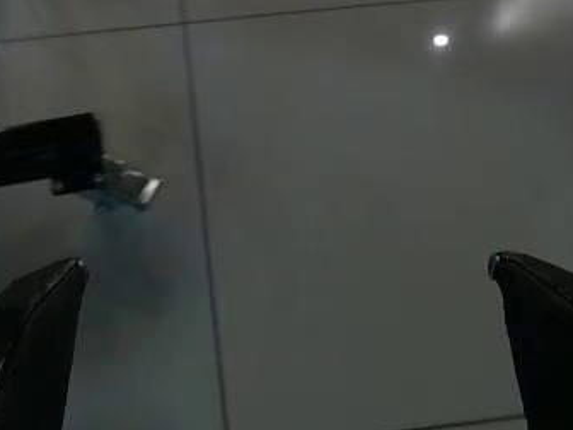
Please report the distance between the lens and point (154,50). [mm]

968 mm

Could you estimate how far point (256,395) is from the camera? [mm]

806 mm

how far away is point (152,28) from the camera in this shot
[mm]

984 mm

